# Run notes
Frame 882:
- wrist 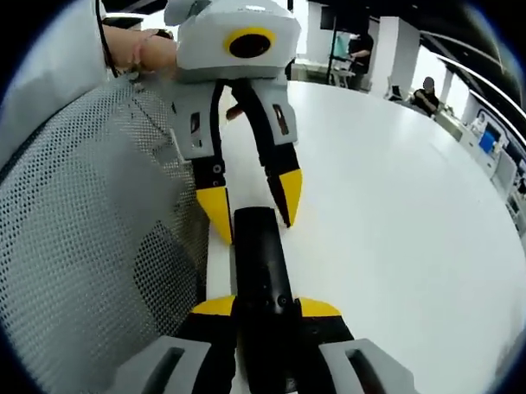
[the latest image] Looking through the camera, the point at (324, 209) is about 18.3 cm away.
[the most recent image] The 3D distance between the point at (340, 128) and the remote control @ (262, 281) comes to 33.3 cm.
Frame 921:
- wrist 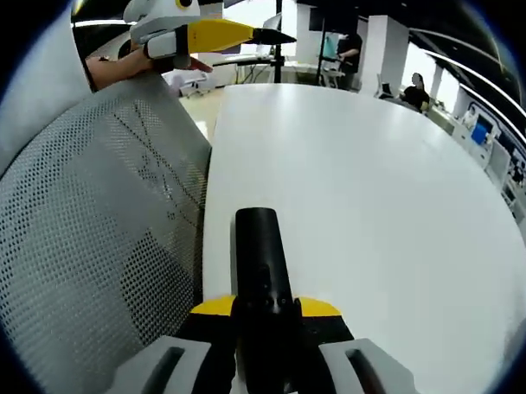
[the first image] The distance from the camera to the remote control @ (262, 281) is 11.3 cm.
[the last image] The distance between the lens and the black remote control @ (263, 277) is 11.5 cm.
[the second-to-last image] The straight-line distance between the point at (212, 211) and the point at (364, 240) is 14.4 cm.
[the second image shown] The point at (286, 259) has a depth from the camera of 14.7 cm.
